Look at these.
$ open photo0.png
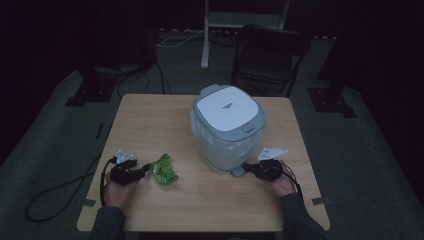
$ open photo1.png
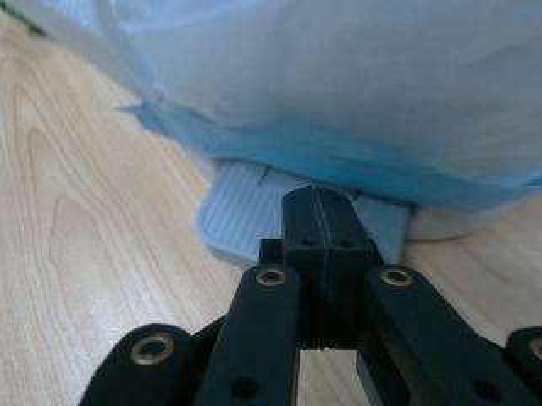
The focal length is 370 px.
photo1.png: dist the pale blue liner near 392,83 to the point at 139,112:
8.2 centimetres.
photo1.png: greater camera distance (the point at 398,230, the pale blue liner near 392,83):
The point at 398,230.
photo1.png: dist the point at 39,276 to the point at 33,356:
3.3 centimetres.
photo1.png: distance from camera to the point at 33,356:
13.6 centimetres.
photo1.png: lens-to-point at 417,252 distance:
13.9 centimetres.
